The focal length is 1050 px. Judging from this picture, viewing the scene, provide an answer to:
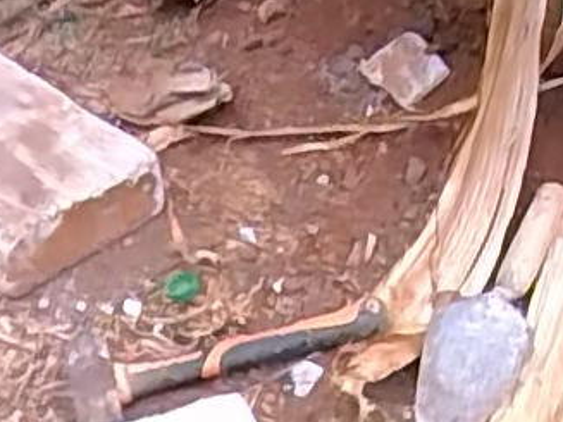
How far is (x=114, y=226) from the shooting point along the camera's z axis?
1.091 m

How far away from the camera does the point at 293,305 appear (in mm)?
1003

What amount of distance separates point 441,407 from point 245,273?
0.792ft

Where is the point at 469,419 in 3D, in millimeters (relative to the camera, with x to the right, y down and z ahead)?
(158, 175, 874)

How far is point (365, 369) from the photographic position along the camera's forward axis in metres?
0.869

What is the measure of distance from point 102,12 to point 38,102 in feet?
1.145

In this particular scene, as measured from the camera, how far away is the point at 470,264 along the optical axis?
1.012 m

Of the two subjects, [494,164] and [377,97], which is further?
[377,97]

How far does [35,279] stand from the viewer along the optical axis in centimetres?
105.8

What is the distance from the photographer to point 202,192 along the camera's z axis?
116.1 cm

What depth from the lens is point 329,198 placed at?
1.110 metres

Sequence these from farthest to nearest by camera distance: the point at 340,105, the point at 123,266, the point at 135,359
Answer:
1. the point at 340,105
2. the point at 123,266
3. the point at 135,359

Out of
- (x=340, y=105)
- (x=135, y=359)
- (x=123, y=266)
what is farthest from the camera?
(x=340, y=105)

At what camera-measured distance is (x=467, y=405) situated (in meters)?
0.880

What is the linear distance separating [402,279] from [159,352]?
0.242m

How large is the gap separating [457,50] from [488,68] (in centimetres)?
18.0

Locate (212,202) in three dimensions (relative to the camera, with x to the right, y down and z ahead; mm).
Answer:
(-75, -9, 1144)

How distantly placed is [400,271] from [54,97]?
45.9cm

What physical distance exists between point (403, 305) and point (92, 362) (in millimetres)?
290

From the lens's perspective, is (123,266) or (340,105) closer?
(123,266)

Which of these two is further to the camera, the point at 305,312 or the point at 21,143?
the point at 21,143

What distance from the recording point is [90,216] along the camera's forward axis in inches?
42.48

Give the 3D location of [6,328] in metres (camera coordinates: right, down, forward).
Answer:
(-0.262, 0.111, 1.010)
